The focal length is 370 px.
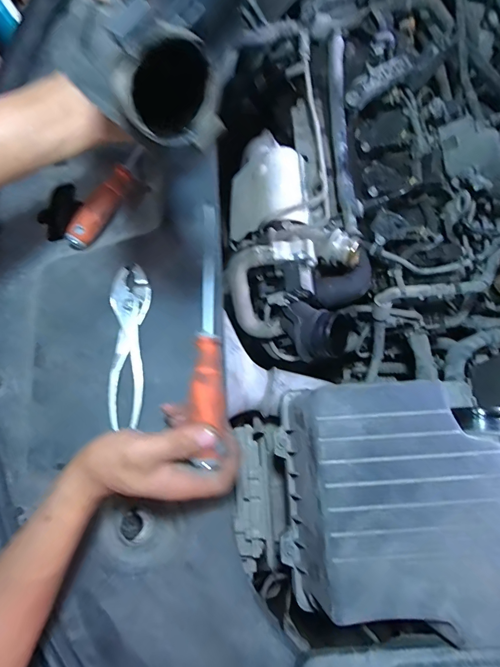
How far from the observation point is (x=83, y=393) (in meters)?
0.402

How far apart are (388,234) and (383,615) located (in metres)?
0.480

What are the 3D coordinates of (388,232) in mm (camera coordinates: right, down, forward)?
(214, -156, 577)

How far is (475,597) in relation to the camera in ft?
1.033

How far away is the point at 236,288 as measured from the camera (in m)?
0.548

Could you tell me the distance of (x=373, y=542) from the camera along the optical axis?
32.4cm

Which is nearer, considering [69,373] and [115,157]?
[69,373]

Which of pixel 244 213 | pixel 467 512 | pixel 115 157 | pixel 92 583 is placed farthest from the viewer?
pixel 244 213

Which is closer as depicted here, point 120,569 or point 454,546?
point 454,546

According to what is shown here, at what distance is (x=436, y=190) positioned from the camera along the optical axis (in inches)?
23.90

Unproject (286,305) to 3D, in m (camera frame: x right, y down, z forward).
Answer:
(0.054, -0.042, 0.559)

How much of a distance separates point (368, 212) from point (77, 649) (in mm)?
669

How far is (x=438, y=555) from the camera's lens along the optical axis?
1.064 ft

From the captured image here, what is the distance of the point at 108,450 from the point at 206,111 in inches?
9.80

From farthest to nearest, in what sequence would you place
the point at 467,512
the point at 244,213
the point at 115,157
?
the point at 244,213 → the point at 115,157 → the point at 467,512

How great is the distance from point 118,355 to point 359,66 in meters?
0.631

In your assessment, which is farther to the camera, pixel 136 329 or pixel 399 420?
pixel 136 329

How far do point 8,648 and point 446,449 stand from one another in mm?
395

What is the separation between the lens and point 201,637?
0.350 meters

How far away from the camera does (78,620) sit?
1.222 ft

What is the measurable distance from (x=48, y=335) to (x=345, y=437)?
0.349m

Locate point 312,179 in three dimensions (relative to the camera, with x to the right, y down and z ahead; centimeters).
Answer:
(10.8, -26.3, 64.0)

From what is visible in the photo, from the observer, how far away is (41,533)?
0.300 metres
